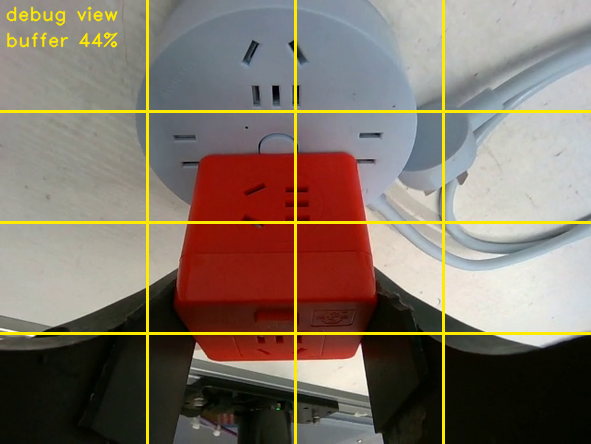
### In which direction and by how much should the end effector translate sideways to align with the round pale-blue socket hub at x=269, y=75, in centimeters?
Left 0.2 cm

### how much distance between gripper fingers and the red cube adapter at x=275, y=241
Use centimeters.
4.0 cm

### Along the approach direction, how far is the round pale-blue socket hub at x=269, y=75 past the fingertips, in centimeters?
2.2 cm

